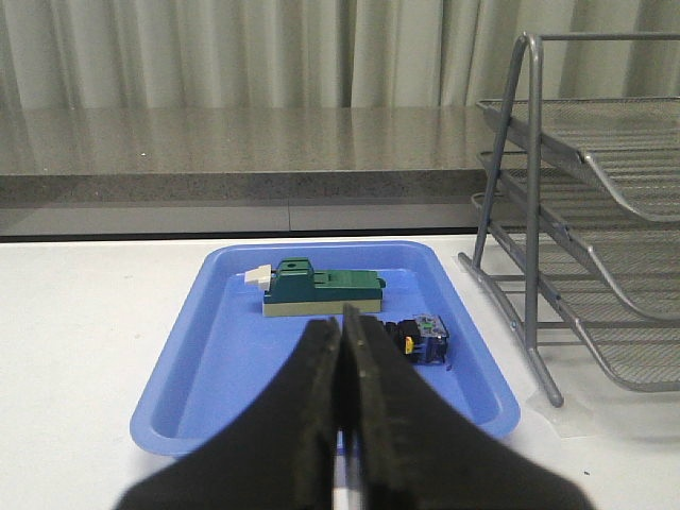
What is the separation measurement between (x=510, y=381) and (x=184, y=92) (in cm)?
114.3

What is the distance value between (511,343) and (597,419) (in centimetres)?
10.6

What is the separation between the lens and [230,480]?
6.0cm

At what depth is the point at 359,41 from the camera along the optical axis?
4.056 feet

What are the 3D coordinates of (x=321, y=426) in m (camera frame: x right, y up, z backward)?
(-0.003, -0.028, -0.076)

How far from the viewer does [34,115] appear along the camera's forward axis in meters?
1.183

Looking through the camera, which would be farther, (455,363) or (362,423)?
(455,363)

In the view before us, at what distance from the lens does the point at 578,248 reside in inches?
14.64

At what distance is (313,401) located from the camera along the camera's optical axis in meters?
0.081

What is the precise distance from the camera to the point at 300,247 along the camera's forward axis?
626 millimetres

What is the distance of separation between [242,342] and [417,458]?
17.32 inches

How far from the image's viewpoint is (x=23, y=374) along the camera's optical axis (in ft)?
1.475

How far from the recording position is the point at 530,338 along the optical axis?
0.445m

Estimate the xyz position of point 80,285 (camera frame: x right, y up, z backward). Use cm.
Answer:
(-30.0, -6.2, -60.5)

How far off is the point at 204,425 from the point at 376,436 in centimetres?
35.1

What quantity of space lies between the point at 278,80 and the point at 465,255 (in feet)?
2.582

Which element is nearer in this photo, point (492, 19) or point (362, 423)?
point (362, 423)

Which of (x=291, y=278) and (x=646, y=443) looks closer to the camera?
(x=646, y=443)

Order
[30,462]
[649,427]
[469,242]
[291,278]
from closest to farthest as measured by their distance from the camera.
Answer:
[30,462], [649,427], [291,278], [469,242]

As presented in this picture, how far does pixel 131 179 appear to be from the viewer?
2.290ft

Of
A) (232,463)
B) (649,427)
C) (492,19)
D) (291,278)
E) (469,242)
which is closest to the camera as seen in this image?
(232,463)

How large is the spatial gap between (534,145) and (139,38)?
109.1cm

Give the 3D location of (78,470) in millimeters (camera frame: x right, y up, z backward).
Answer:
(-176, -160, -352)
